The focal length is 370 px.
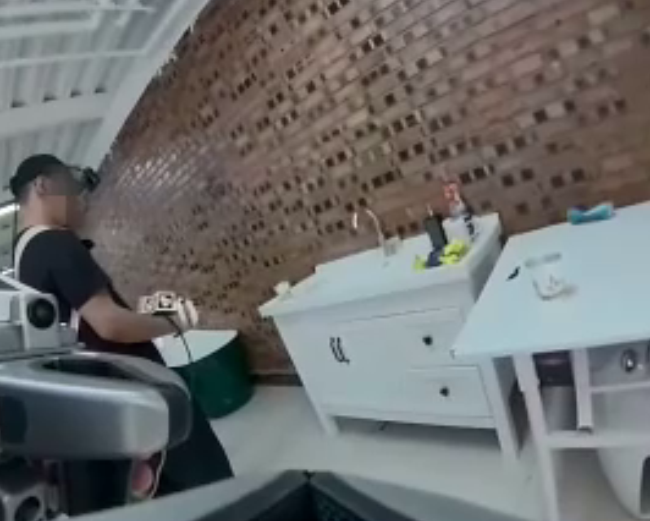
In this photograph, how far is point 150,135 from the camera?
259.2cm

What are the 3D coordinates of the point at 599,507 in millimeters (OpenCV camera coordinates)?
(827, 717, 822)

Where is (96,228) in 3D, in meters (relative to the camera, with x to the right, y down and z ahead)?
(-2.672, -0.400, 3.909)

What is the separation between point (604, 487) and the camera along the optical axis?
87.4 centimetres

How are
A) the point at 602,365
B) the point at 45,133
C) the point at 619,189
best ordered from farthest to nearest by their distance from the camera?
1. the point at 45,133
2. the point at 619,189
3. the point at 602,365

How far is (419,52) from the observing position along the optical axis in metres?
1.35

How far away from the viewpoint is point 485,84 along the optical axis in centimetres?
125.9

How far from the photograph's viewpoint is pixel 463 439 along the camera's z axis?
1.41 metres

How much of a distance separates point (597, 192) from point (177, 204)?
2.61 metres

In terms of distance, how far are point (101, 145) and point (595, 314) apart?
3.84 m

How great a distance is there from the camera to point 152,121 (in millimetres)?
2509

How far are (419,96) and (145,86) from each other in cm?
205.0

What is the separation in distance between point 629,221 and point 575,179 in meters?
0.34

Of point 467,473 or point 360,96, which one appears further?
point 360,96

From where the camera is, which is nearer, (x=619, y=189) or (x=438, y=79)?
(x=619, y=189)

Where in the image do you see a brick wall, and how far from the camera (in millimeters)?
(431, 77), 1364 millimeters

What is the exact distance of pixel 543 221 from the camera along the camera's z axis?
4.285 feet

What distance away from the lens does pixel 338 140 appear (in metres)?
1.71
